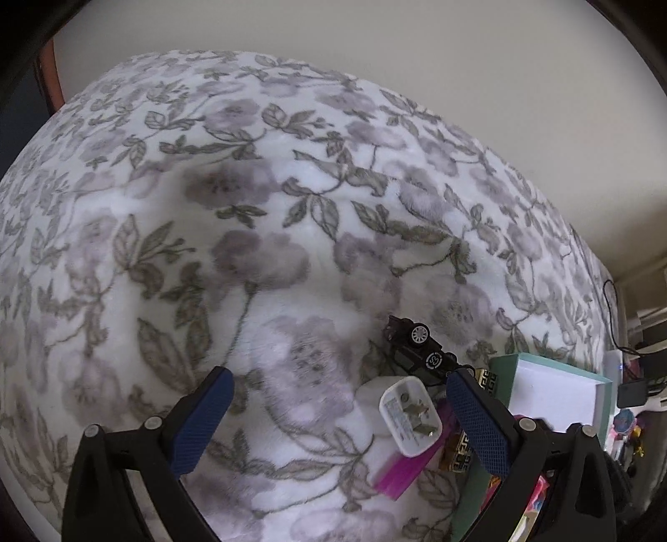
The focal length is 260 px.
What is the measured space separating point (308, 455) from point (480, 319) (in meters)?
0.167

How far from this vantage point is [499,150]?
30.0 centimetres

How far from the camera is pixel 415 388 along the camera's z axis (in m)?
0.120

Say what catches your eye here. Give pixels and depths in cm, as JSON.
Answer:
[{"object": "floral bed cover", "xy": [250, 250], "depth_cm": 16.5}]

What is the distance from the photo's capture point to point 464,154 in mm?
266

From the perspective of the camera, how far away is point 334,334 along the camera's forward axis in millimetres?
161

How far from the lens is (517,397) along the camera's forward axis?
0.176 m

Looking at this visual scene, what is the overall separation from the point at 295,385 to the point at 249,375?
0.093 feet

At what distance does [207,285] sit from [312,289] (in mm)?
70

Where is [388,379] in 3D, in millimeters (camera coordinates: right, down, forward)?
(29, 49, 139)

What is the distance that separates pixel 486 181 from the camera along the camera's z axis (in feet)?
0.846

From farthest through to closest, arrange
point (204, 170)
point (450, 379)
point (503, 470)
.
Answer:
1. point (204, 170)
2. point (450, 379)
3. point (503, 470)

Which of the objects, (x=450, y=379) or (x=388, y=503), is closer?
(x=450, y=379)

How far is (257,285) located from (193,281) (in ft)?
0.144

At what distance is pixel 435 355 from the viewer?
0.141m

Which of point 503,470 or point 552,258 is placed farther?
point 552,258

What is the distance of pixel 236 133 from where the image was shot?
0.197 meters

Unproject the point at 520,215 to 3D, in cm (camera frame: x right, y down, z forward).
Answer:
(23.3, -9.9, 25.6)
